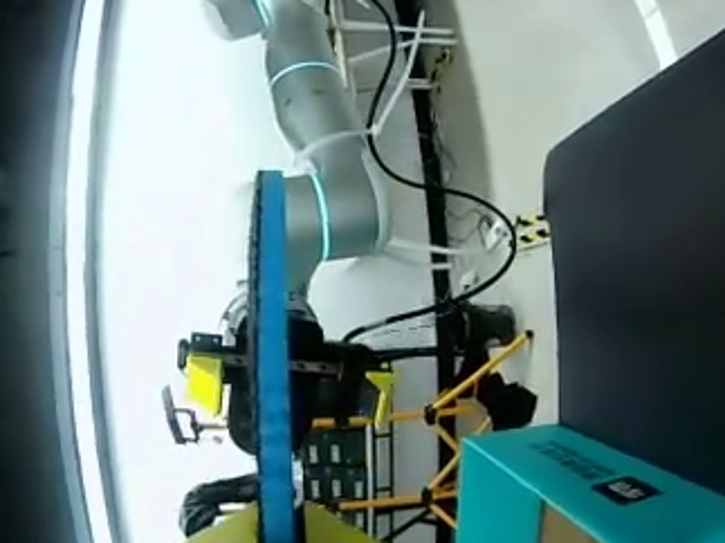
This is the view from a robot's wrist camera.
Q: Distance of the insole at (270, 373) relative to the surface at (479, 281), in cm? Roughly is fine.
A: approximately 283 centimetres
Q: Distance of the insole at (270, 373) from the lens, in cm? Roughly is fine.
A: approximately 10 centimetres
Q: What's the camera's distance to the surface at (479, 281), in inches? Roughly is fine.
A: approximately 112 inches
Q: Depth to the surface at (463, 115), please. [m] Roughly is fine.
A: approximately 2.83 metres
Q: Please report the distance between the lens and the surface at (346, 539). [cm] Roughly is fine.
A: approximately 9 centimetres
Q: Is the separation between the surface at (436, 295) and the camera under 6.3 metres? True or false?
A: true
